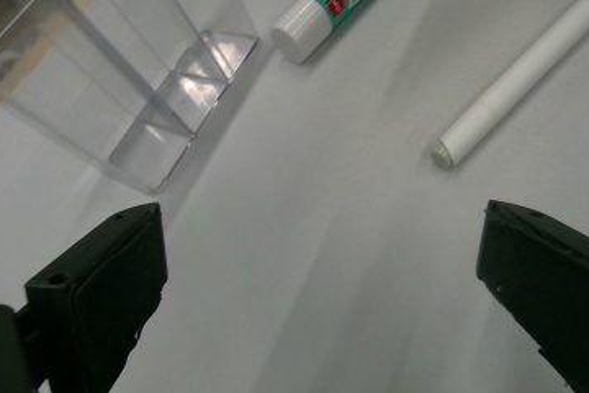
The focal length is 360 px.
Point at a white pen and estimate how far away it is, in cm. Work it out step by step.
Location: (521, 77)
Endpoints: (510, 65), (532, 87)
Size in the image = √((532 - 510)² + (87 - 65)²) = 31 px
Actual size ≈ 1.3 cm
Depth = focal length × actual size / size in the image = 360 × 1.3 / 31 = 15.1 cm
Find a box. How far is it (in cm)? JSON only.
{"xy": [103, 90], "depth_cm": 16.0}
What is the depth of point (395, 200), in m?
0.16
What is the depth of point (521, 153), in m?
0.15
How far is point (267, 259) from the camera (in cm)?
16.4
